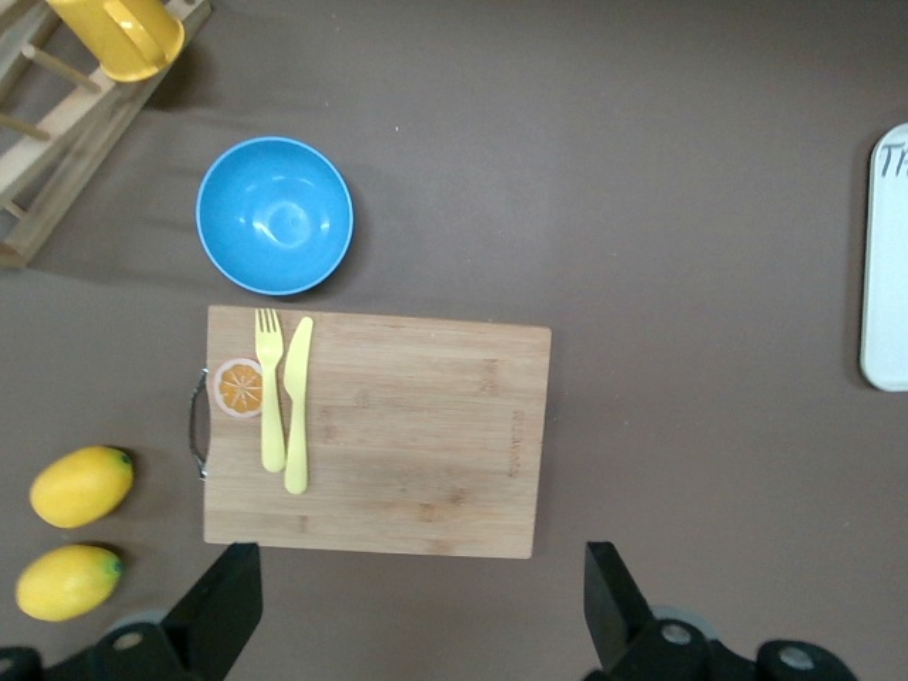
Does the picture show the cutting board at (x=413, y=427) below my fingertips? No.
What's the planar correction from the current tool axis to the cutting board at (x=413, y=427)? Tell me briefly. Go 1.4 inches left and 2.0 inches down.
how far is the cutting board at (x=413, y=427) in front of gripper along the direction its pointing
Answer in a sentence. Measured along the approach axis, the fingertips are short of the cutting board at (x=413, y=427) by 14.7 inches.
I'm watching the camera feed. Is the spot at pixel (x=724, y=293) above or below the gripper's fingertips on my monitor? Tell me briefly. The spot at pixel (x=724, y=293) appears above the gripper's fingertips in the picture.
